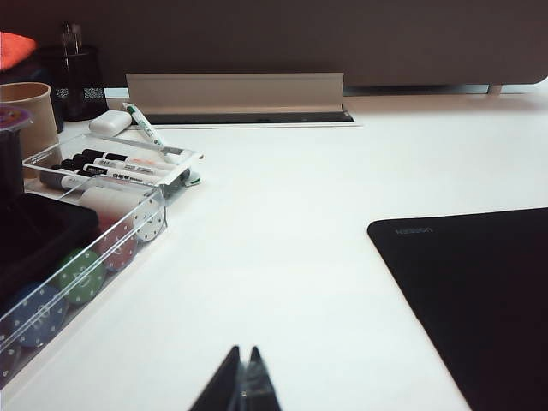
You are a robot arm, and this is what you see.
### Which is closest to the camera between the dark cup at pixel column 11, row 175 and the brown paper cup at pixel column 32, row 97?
The dark cup

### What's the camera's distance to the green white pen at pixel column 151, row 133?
About 0.539 m

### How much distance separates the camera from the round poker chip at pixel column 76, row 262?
About 0.273 m

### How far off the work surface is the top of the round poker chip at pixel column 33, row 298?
About 0.044 m

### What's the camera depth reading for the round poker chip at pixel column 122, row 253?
About 0.320 m

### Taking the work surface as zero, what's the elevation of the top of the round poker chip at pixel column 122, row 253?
About 0.035 m

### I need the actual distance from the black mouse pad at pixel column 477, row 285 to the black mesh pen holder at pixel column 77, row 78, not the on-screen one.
About 0.605 m

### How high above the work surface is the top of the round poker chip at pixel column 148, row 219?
About 0.039 m

